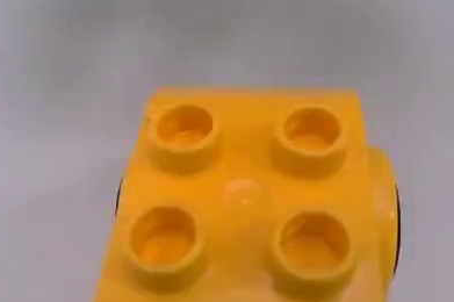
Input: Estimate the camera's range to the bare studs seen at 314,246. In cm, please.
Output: 7.0
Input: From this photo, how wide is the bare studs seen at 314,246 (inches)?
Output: 0.5
